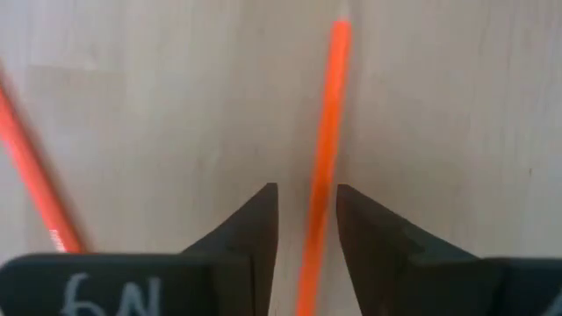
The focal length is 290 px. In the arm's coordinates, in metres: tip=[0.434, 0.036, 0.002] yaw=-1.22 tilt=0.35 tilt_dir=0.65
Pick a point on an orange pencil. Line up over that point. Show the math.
Orange pencil: pixel (327, 149)
Spot straight below the gripper: (308, 199)
Gap right in the picture: about 0.008 m
Gap up in the picture: about 0.021 m
Picture right, in the arm's axes = (cos(yaw), sin(yaw)) = (cos(-1.22), sin(-1.22)) = (0.344, -0.939)
Picture up, in the arm's axes = (-sin(yaw), cos(yaw)) = (0.939, 0.344)
Move = gap right * picture right + gap up * picture up = 0.008 * (0.344, -0.939) + 0.021 * (0.939, 0.344) = (0.022, 0.000) m
Target = tip + move = (0.434, 0.036) + (0.022, 0.000) = (0.456, 0.036) m
Distance to move = sqrt(0.022^2 + 0.000^2) = 0.022 m
Lined up already (within 0.02 m)? 0.022 >= 0.02, so no
